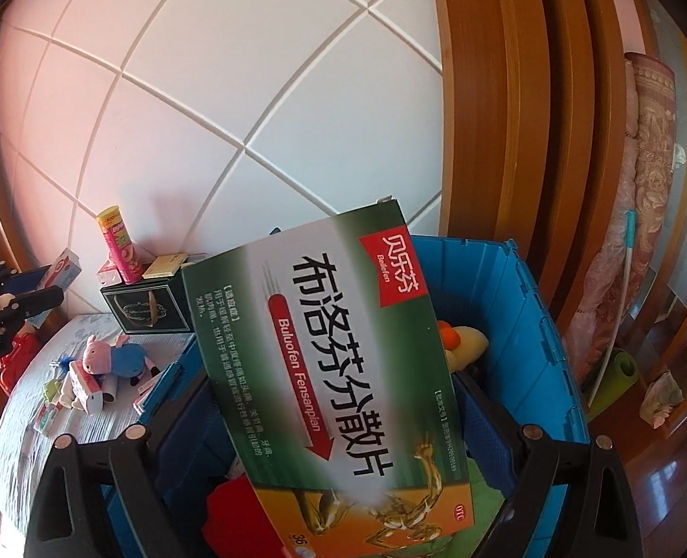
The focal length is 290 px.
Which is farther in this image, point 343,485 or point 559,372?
point 559,372

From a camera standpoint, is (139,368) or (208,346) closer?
(208,346)

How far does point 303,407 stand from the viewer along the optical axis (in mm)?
93

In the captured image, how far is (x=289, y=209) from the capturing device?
2.207ft

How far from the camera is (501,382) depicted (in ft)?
1.12

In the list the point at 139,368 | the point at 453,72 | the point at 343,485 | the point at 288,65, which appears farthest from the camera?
the point at 139,368

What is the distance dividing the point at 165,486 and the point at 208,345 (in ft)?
0.18

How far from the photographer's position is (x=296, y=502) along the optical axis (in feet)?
0.28

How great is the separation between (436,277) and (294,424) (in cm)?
42.8

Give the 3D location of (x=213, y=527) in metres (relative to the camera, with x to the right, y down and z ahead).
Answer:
(-0.114, 0.220, 0.167)

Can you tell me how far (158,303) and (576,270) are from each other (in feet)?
3.72

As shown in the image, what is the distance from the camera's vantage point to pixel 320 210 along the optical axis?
0.68 metres

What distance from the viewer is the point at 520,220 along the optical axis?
0.53 meters

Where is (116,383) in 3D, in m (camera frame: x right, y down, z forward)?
(-0.590, 0.266, 0.550)

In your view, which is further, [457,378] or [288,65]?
[288,65]

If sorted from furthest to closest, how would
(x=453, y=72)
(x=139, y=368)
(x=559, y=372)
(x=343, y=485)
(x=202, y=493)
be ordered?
(x=139, y=368)
(x=453, y=72)
(x=202, y=493)
(x=559, y=372)
(x=343, y=485)

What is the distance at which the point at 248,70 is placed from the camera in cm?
47.9

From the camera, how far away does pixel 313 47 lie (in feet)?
1.51

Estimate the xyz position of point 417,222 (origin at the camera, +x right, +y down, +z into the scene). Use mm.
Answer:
(184, -141, 701)

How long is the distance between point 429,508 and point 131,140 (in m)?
0.85

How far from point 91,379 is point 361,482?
2.438 feet

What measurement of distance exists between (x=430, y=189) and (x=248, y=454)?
0.67 m

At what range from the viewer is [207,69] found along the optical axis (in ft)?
1.52
